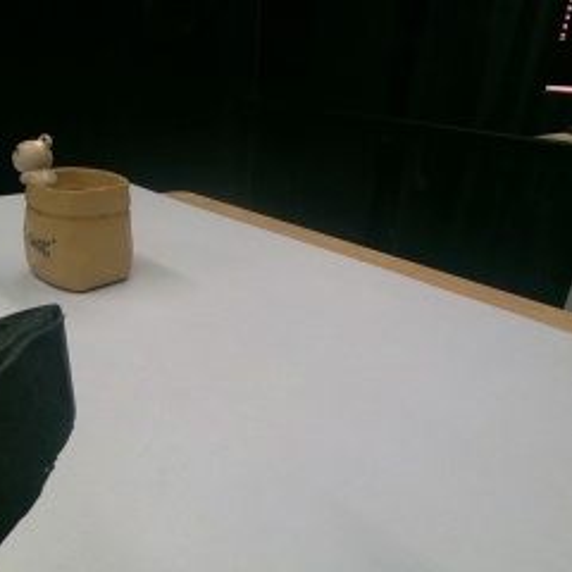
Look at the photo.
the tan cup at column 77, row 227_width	7.4 cm
